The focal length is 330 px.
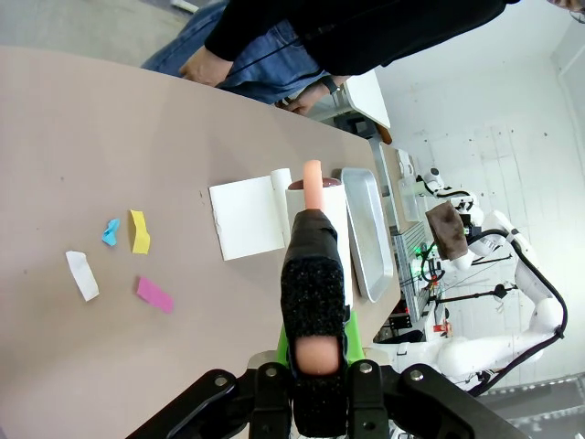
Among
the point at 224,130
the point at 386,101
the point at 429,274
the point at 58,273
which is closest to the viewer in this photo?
the point at 58,273

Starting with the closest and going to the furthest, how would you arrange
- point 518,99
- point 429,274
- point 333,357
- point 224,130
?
point 333,357 → point 224,130 → point 429,274 → point 518,99

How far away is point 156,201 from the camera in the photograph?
0.365m

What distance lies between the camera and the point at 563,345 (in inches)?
109.52

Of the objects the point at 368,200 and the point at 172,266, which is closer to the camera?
the point at 172,266

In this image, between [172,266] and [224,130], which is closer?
[172,266]

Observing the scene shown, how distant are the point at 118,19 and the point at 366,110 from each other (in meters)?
1.204

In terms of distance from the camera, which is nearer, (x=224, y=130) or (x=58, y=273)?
(x=58, y=273)

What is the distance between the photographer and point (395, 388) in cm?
9.3

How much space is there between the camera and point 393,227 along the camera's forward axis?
202.0 centimetres

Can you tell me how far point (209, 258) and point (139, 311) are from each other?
0.416 ft

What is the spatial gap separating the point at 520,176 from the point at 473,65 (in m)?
1.298

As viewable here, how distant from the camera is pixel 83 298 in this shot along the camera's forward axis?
0.266 metres

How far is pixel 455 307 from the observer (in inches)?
134.96

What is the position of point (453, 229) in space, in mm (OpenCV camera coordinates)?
(472, 14, 898)

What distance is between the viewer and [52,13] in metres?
0.889

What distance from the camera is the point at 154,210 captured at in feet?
1.179

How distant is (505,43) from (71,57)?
3.658 metres

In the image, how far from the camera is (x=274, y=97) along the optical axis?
2.592 ft

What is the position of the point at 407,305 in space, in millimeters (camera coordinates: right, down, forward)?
(761, 535, 2080)

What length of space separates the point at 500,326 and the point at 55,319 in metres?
4.069

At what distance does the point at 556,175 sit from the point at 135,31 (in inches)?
151.70

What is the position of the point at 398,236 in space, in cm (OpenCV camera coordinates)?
(66.5, 7.6, 202.8)
